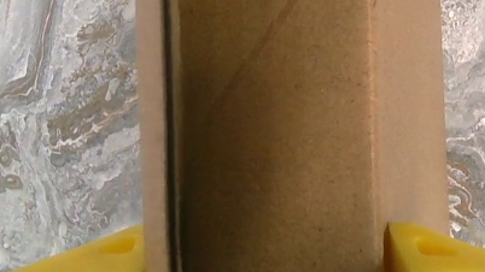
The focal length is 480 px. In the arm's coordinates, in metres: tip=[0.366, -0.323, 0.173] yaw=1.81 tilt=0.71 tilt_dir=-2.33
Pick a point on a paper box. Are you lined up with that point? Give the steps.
Paper box: at (287, 76)
Going straight down, the gripper lands at: (275, 253)
Offset right in the picture ≈ 0.008 m
Offset up in the picture ≈ 0.034 m
Picture right, in the arm's axes = (cos(yaw), sin(yaw)) = (cos(1.81), sin(1.81)) = (-0.237, 0.972)
Picture up, in the arm's axes = (-sin(yaw), cos(yaw)) = (-0.972, -0.237)
Move = offset right · picture right + offset up · picture up = 0.008 · (-0.237, 0.972) + 0.034 · (-0.972, -0.237) = (-0.035, 0.000) m
Target = tip + move = (0.366, -0.323) + (-0.035, 0.000) = (0.331, -0.323) m
Length of the move = √((-0.035)² + 0.000²) = 0.035 m
Lined up (within 0.02 m)? 0.035 ≥ 0.02, so no
